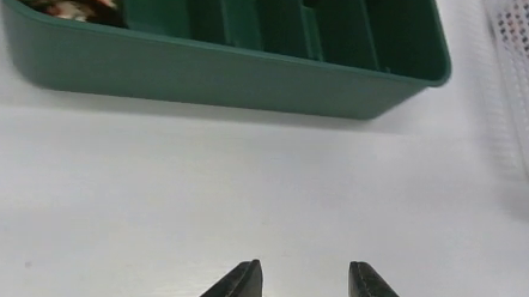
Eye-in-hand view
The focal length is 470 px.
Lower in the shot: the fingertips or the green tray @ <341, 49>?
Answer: The fingertips.
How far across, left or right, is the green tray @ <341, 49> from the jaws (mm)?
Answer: Right 22 millimeters.
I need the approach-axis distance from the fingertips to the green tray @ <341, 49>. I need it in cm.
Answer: 26.8 centimeters.
